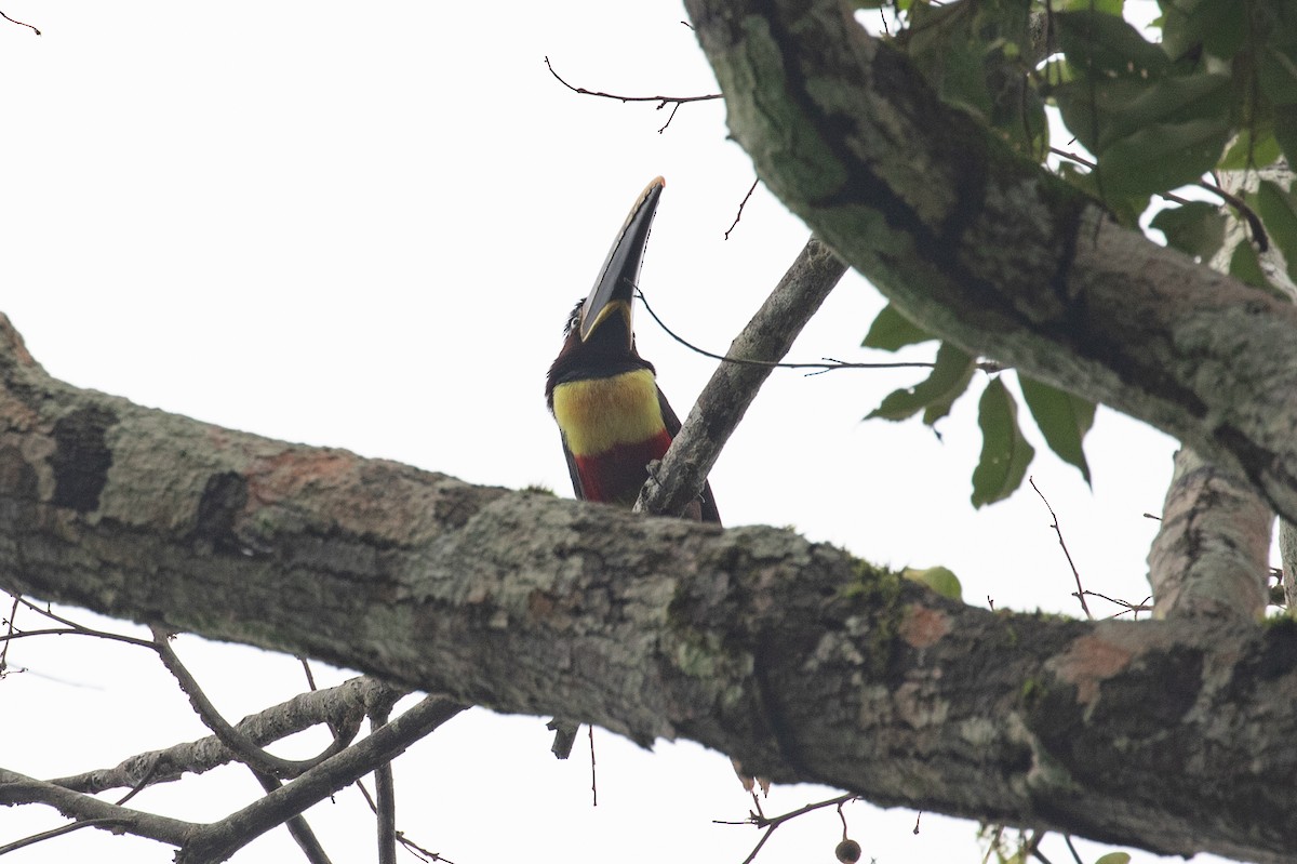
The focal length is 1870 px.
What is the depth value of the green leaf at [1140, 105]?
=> ~106 cm.
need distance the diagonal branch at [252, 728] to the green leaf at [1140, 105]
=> ~95 cm.
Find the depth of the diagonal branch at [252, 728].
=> ~163 cm.
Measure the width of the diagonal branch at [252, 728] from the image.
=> ~3 cm.
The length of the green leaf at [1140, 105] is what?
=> ~10 cm.
